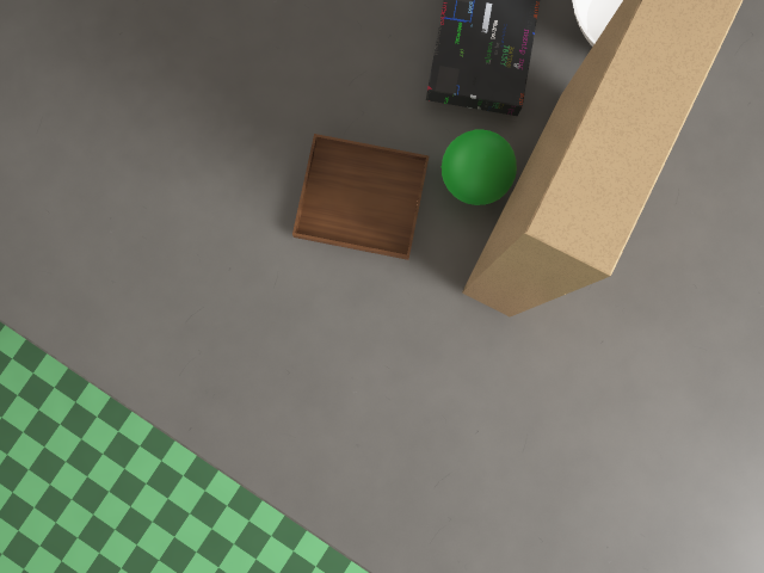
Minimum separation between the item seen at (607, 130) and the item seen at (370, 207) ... 4.9 cm
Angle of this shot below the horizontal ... 83°
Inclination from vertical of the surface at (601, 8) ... 90°
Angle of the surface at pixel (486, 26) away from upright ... 90°
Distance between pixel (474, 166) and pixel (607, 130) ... 19.9 cm
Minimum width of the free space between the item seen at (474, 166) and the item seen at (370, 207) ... 1.4 cm
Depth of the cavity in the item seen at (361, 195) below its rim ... 0.8 cm
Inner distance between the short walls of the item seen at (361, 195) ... 8.8 cm
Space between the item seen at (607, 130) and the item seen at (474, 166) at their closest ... 0.4 cm
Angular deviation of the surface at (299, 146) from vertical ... 90°
